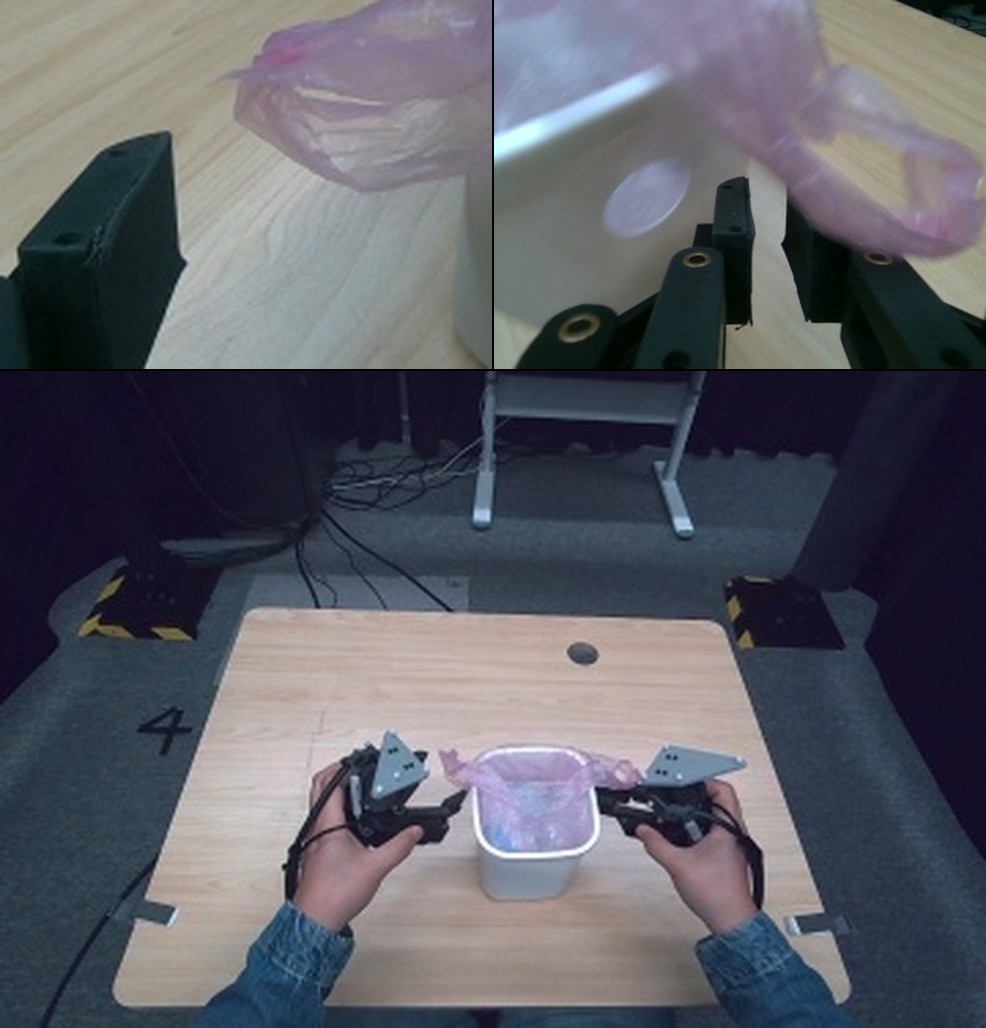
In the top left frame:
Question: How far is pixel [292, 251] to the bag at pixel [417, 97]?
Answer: It's about 0.150 m.

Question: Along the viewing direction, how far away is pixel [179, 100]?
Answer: Close to 0.315 m.

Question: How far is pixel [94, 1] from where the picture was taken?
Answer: Roughly 0.380 m from the viewpoint.

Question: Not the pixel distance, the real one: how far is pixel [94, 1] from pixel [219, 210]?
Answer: Around 0.180 m.

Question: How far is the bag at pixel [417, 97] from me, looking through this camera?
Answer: Estimated at 0.107 m.

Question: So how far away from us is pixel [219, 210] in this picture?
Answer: Estimated at 0.269 m.

